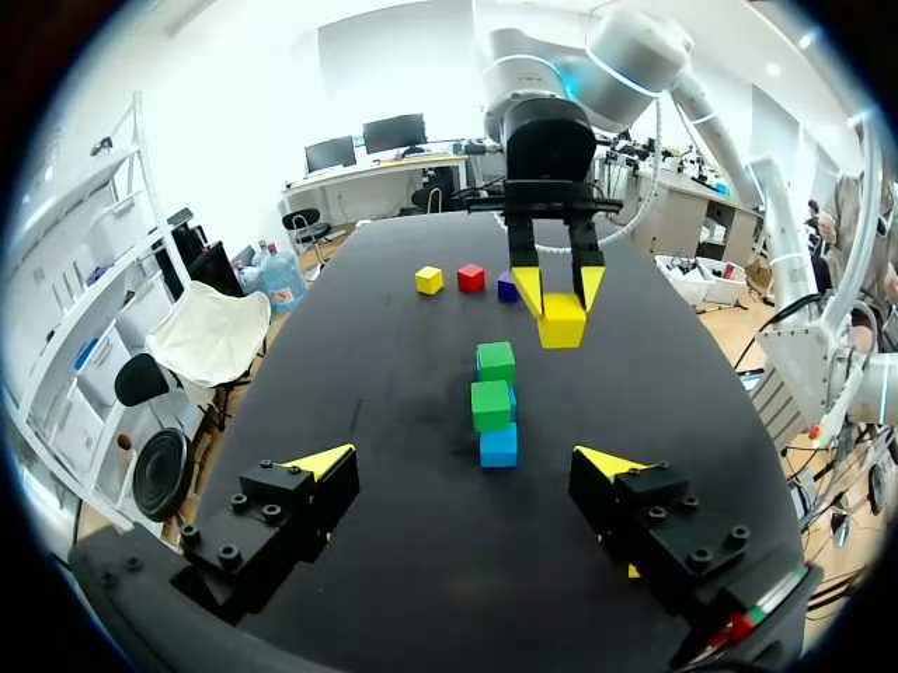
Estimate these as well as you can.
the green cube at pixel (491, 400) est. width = 3 cm
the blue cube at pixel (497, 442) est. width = 3 cm
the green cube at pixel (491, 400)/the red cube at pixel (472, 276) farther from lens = The red cube
